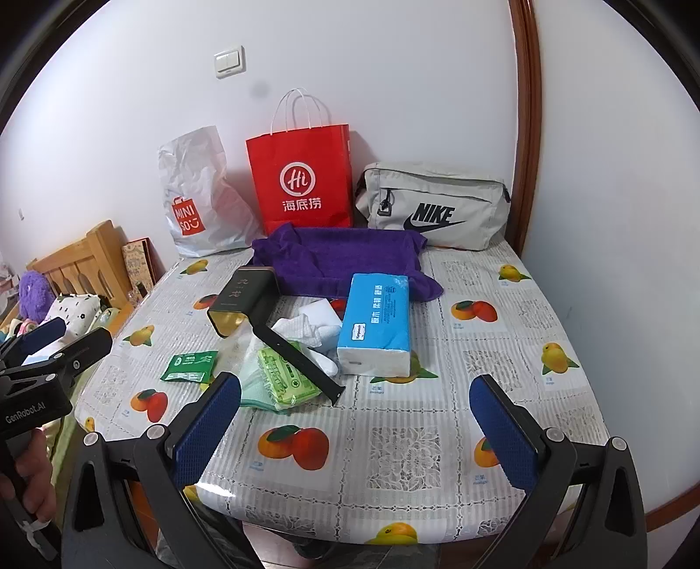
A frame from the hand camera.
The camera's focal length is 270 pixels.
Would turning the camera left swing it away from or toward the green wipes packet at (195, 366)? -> Toward.
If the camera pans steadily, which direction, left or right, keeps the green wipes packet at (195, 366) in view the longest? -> Left.
